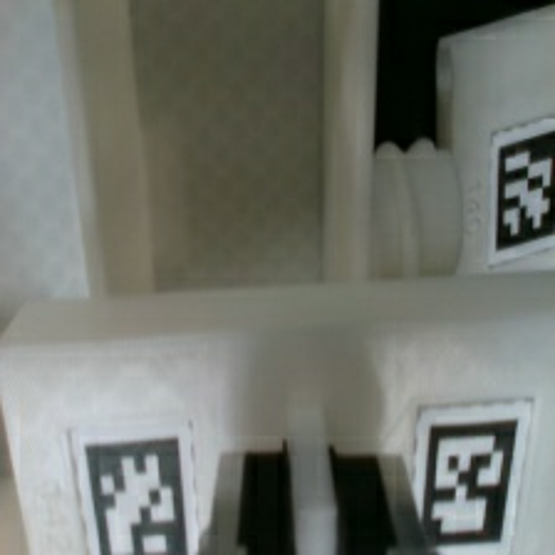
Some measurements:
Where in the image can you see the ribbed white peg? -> (410, 211)
